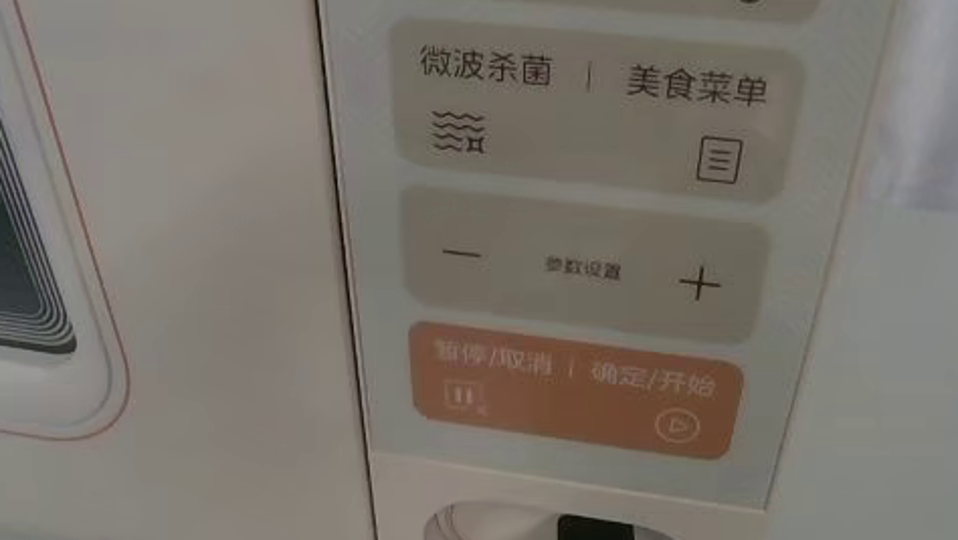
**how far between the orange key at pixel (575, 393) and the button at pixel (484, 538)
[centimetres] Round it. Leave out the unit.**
5

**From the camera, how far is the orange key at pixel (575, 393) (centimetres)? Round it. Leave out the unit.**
14

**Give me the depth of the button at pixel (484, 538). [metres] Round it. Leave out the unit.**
0.17

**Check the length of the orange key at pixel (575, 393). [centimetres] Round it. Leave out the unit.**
6

